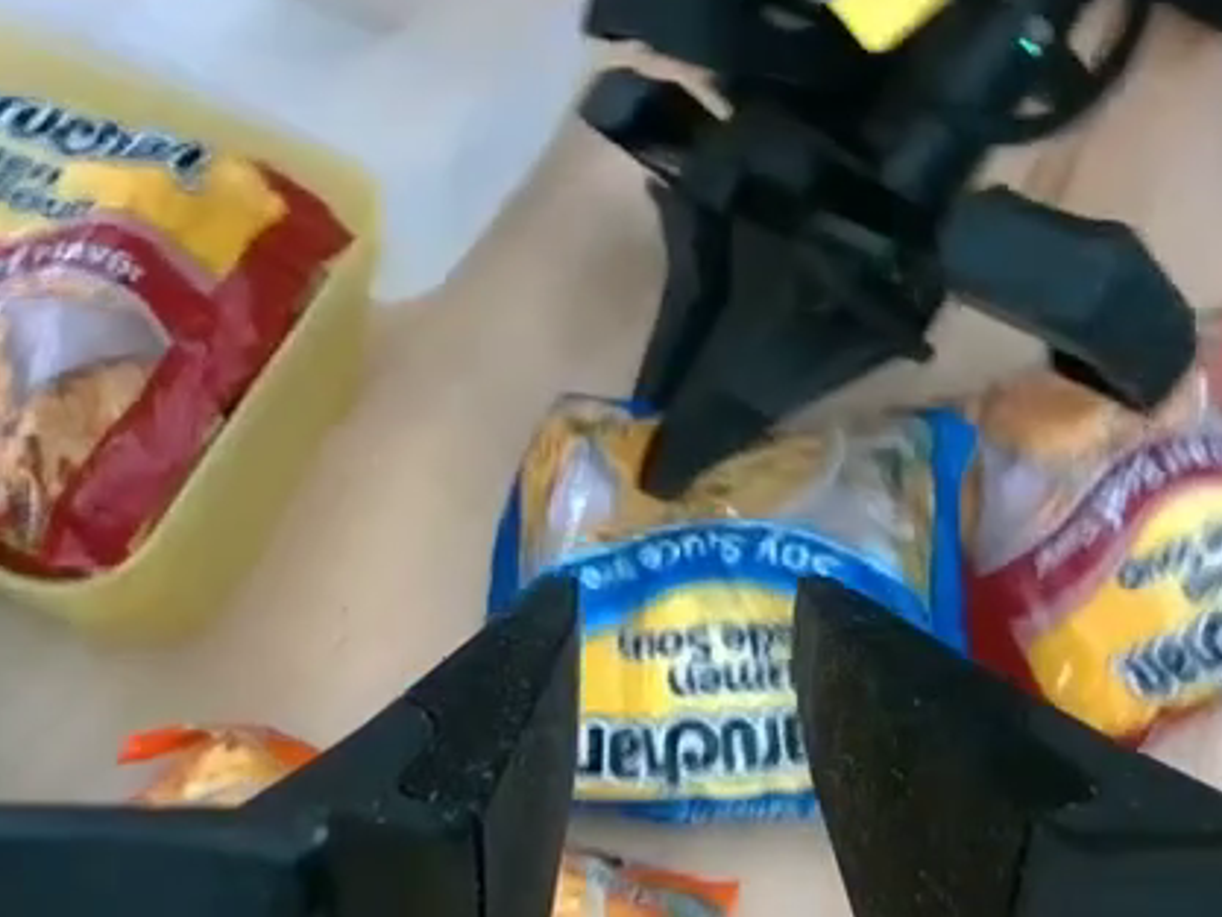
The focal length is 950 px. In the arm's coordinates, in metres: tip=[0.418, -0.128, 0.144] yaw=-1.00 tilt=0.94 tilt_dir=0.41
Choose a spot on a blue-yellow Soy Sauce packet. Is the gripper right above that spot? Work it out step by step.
Blue-yellow Soy Sauce packet: at (830, 505)
Spot straight below the gripper: (507, 854)
Offset right in the picture ≈ 0.079 m
Offset up in the picture ≈ 0.085 m
Picture right, in the arm's axes = (cos(yaw), sin(yaw)) = (cos(-1.00), sin(-1.00)) = (0.540, -0.841)
Picture up, in the arm's axes = (-sin(yaw), cos(yaw)) = (0.841, 0.540)
Move = offset right × picture right + offset up × picture up = 0.079 × (0.540, -0.841) + 0.085 × (0.841, 0.540) = (0.114, -0.021) m
Target = tip + move = (0.418, -0.128) + (0.114, -0.021) = (0.532, -0.149) m
Length of the move = √(0.114² + (-0.021)²) = 0.116 m
Lined up (within 0.02 m)? 0.116 ≥ 0.02, so no
